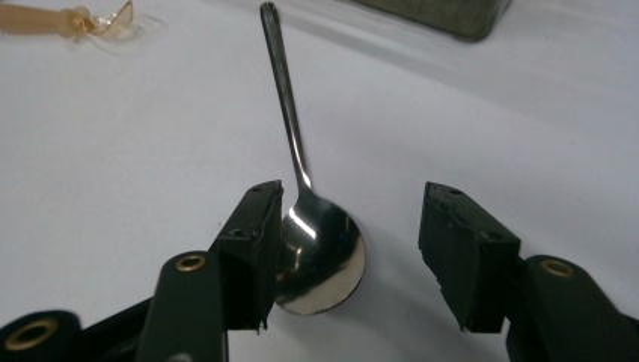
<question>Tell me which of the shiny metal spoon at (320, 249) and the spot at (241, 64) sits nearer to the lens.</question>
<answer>The shiny metal spoon at (320, 249)</answer>
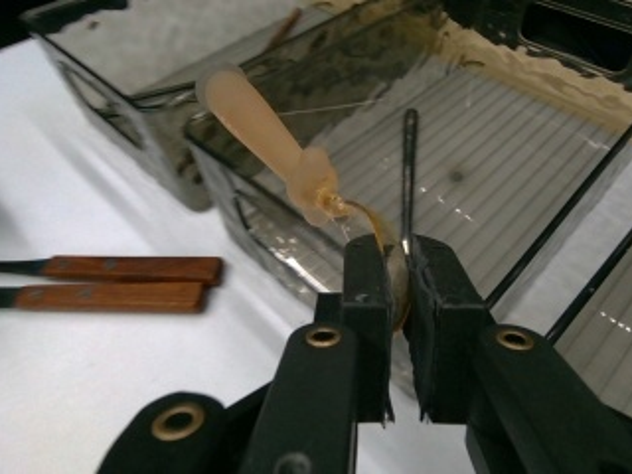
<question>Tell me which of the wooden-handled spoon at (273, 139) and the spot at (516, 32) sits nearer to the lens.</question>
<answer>The wooden-handled spoon at (273, 139)</answer>
